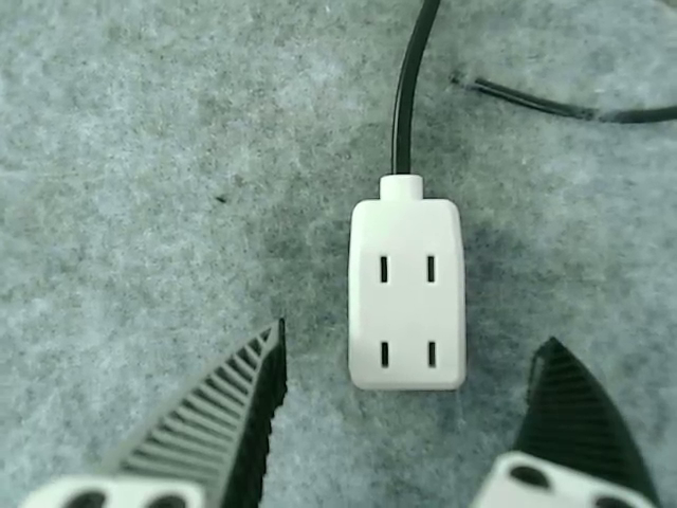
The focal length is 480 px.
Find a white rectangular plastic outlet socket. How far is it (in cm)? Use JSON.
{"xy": [405, 265], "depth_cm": 11.5}
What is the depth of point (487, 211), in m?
0.141
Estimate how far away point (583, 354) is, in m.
0.140
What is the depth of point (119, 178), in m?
0.146
